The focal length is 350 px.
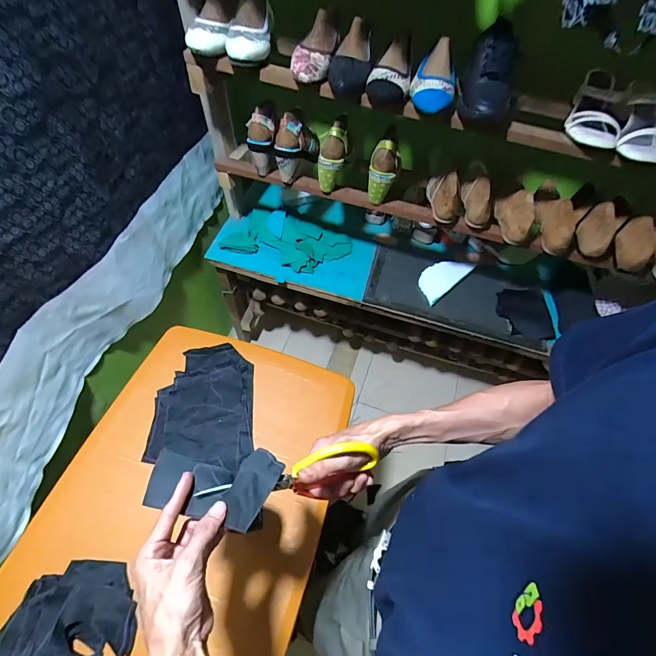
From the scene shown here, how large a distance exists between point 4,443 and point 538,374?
1440 mm

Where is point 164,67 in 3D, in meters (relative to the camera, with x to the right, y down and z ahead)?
(-0.367, -0.584, 0.779)

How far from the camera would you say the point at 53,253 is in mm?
643

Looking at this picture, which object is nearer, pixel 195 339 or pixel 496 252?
pixel 195 339

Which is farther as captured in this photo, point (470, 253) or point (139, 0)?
point (470, 253)

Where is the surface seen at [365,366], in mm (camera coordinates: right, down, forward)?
(180, 182, 1655)

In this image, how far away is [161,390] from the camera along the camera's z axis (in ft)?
2.450

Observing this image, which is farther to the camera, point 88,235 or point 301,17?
point 301,17

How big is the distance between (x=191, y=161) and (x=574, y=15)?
2.867 ft

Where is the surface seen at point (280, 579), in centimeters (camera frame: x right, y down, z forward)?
(-8.0, 42.5, 58.7)

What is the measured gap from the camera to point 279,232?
3.673ft

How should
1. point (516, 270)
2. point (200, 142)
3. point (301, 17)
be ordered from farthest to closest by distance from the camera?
point (516, 270), point (200, 142), point (301, 17)

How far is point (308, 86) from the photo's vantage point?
0.705 m

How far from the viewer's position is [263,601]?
56.5cm

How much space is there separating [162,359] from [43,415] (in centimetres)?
25.2

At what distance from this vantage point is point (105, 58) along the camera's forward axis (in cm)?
64.0

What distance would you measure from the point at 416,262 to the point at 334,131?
515 mm

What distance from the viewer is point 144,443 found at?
0.692 m

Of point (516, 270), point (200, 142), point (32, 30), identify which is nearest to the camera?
point (32, 30)

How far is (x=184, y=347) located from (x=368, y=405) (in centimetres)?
94.5

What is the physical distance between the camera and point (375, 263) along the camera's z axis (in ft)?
3.802

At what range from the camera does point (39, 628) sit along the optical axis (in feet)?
1.734

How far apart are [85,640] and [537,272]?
142.4 centimetres
